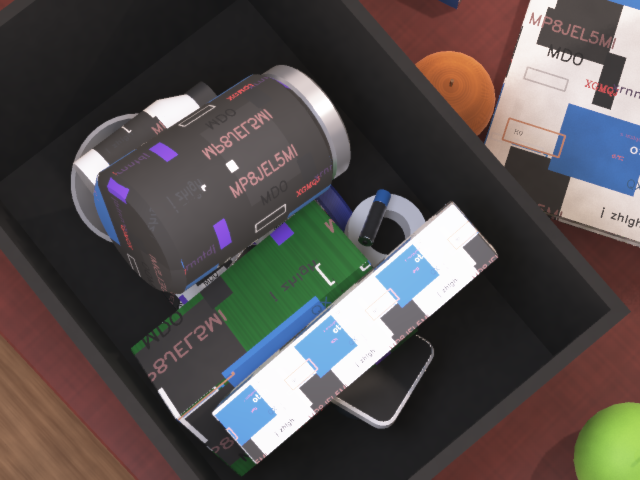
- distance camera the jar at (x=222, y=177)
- 78.3 centimeters
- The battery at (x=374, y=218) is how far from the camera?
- 92.9 centimeters
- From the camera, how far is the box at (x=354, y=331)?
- 78.6 centimeters
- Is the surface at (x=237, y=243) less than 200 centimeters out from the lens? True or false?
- true
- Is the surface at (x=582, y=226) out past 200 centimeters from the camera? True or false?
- false
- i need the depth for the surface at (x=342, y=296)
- 81.5 centimeters
